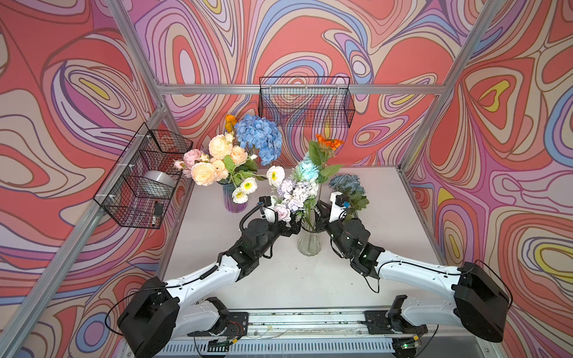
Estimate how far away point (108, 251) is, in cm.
67.5
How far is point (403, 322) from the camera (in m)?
0.65
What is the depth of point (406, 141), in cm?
117.3
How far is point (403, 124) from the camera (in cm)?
109.8
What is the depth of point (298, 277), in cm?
85.9
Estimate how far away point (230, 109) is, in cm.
101.7
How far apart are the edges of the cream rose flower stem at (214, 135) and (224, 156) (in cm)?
8.0
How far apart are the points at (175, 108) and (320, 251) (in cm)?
90.5
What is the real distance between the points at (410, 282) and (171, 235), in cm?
96.9
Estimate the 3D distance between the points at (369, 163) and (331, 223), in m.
0.74
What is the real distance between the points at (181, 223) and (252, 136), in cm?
58.6
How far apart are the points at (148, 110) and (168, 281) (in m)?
0.74
